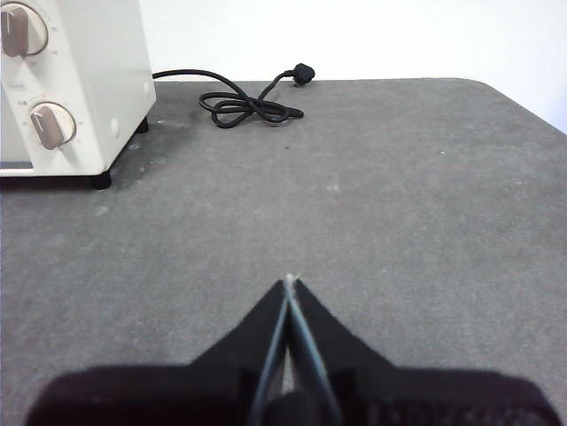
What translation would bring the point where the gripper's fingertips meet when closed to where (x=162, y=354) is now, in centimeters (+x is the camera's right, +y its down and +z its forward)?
(-7.8, 6.2, 11.2)

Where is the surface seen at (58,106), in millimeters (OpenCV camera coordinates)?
(-192, -88, 333)

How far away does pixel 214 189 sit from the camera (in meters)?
0.41

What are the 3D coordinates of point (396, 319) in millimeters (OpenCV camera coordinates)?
(72, 74, 272)

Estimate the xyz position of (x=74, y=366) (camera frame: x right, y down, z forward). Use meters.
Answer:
(-0.128, 0.092, 0.238)

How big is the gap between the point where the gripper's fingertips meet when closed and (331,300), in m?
0.16

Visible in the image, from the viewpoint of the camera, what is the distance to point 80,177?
42.4 centimetres

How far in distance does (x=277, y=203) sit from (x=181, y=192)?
0.10 meters

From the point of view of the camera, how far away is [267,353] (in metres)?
0.08

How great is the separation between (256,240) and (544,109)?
730 mm

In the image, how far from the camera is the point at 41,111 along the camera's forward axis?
32.8 cm

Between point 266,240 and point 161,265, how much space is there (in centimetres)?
8.7

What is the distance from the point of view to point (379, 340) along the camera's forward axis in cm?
25.8

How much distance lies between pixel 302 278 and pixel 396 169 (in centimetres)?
21.3

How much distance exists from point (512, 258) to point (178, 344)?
0.27m

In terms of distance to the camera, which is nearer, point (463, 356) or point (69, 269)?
point (463, 356)

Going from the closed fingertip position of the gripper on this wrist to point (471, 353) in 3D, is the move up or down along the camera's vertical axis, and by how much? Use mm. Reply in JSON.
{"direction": "down", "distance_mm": 63}

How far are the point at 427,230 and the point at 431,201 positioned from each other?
0.171ft

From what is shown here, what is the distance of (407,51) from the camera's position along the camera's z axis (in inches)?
28.41

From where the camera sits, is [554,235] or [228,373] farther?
[554,235]

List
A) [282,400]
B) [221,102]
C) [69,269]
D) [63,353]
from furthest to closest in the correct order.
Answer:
[221,102], [69,269], [63,353], [282,400]

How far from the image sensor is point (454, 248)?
1.106ft

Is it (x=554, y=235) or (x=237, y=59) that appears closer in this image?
(x=554, y=235)

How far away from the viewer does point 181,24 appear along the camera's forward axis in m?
0.68

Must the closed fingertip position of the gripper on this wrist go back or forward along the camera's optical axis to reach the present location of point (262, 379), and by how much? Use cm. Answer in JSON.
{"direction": "back", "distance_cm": 5.6}

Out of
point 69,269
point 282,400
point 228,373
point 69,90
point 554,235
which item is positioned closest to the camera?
point 228,373

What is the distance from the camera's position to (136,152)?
0.48 m
